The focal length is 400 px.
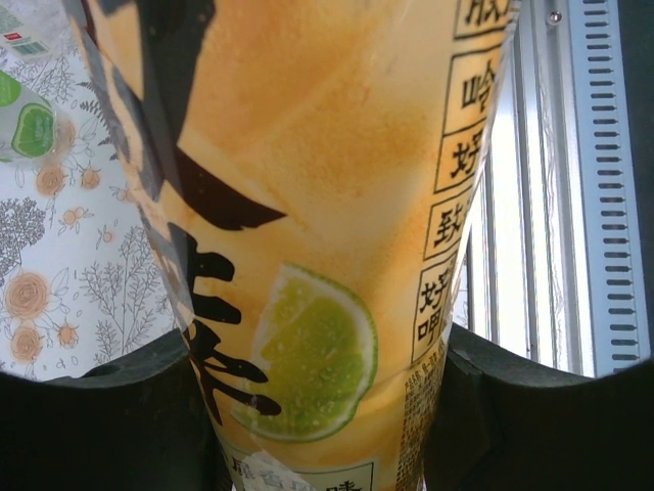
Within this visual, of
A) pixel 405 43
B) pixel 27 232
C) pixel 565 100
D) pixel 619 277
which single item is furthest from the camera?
pixel 27 232

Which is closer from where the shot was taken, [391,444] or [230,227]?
[230,227]

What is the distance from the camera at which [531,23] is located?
0.34m

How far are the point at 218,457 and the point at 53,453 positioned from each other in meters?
0.06

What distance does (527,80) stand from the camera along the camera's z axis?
13.32 inches

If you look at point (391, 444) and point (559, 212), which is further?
point (559, 212)

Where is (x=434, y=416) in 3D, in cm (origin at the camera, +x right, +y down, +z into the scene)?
(2.7, 4.0, 9.5)

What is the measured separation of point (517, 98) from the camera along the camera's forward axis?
33.7cm

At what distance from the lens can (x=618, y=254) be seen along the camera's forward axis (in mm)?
311

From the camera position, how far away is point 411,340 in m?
0.07

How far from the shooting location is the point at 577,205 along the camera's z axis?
319 millimetres

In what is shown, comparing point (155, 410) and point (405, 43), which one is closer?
point (405, 43)

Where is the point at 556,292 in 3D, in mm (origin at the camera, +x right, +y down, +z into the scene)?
(183, 36, 311)

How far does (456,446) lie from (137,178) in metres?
0.08

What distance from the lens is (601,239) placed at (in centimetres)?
31.4

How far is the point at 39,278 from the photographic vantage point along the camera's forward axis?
1.156 feet

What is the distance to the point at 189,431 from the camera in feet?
0.27

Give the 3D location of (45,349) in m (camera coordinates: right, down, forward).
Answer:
(-0.240, 0.089, 0.342)

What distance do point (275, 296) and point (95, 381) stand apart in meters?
0.03

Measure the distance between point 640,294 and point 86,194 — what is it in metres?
0.47

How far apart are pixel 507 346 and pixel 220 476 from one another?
10.57 inches

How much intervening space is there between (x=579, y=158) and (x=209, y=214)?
35.7cm

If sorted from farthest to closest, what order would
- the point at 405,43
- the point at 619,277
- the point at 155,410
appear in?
the point at 619,277
the point at 155,410
the point at 405,43
